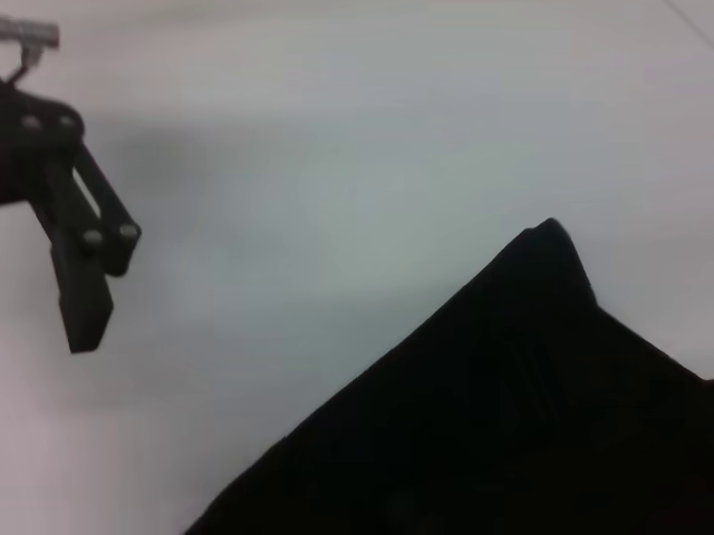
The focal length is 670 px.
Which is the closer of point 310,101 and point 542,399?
point 542,399

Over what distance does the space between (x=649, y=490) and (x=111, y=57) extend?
1.368 feet

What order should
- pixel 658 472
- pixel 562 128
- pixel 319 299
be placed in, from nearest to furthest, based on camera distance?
pixel 658 472, pixel 319 299, pixel 562 128

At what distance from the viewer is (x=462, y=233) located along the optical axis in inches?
14.29

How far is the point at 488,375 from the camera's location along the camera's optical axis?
11.68 inches

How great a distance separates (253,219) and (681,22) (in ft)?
1.196

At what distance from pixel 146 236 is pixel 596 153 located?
26.4 centimetres

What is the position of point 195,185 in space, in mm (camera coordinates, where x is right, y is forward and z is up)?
(-94, 381, 48)

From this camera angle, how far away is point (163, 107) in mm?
430

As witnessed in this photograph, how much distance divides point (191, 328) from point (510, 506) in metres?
0.160

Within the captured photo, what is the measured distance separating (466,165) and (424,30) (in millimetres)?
151

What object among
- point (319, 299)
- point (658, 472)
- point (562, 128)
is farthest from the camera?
point (562, 128)

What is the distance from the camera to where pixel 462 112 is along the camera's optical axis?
0.434 m

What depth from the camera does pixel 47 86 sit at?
1.437ft

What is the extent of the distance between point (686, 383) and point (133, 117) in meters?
0.340

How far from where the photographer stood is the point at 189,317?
1.048 feet

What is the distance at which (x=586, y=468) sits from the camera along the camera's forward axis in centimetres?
27.1

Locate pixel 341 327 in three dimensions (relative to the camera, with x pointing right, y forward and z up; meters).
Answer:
(-0.010, 0.320, -0.027)

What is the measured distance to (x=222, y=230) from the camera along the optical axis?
0.358 m

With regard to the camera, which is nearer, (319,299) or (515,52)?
(319,299)

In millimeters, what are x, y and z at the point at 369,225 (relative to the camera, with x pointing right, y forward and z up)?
(3, 365, 24)

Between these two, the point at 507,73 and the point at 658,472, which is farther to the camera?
the point at 507,73

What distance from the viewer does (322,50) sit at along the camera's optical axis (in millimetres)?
478
